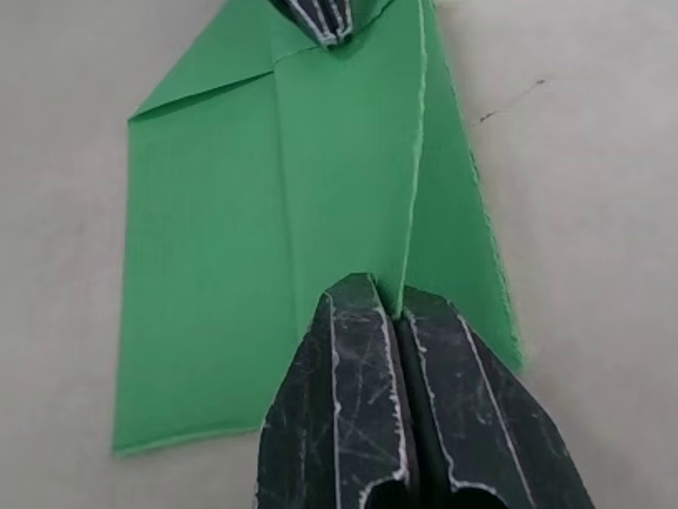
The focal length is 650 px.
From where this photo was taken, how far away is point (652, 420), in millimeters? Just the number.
88
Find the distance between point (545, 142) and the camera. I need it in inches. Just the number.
4
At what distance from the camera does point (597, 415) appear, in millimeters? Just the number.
90
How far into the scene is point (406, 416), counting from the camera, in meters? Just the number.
0.07
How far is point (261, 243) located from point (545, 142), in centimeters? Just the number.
5
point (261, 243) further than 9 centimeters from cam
Yes.
